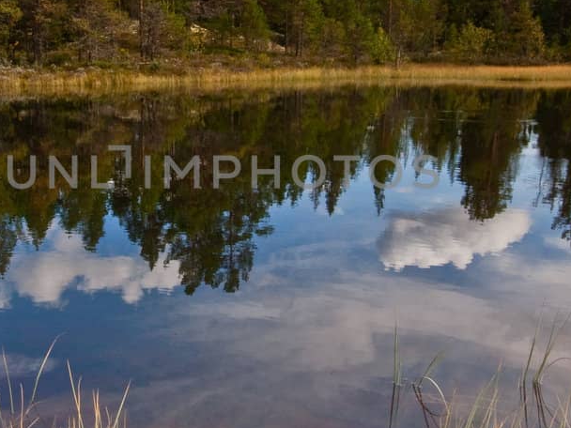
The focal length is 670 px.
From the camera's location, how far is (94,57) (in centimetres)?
4525

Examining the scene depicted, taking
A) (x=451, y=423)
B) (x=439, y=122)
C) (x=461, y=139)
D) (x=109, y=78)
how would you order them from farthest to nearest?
(x=109, y=78), (x=439, y=122), (x=461, y=139), (x=451, y=423)

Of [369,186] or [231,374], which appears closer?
[231,374]

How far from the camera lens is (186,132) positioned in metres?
21.0

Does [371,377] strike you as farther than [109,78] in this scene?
No

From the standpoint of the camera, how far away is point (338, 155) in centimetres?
1714

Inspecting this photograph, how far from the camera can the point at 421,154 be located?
17699mm

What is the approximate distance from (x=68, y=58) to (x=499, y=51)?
38852mm

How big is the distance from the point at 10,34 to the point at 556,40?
49.2 m

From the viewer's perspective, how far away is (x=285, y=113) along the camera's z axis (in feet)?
90.9

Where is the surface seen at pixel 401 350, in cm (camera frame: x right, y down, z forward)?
(99, 118, 610)

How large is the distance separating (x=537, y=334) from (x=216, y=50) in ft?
162

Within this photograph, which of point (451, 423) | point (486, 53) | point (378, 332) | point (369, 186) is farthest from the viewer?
point (486, 53)

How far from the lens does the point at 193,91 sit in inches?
1541

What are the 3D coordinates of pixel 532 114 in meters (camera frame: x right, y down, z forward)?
(9.60, -3.99, 27.21)

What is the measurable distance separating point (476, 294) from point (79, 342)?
432 cm

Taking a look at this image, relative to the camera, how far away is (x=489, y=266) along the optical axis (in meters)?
8.77

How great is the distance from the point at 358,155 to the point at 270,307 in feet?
34.8

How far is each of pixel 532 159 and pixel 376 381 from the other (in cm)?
1280

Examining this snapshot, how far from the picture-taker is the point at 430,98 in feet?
115

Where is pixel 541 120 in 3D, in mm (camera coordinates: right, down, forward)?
(9195, -3493, 25252)

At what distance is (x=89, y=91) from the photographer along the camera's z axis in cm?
3801

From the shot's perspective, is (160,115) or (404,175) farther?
(160,115)
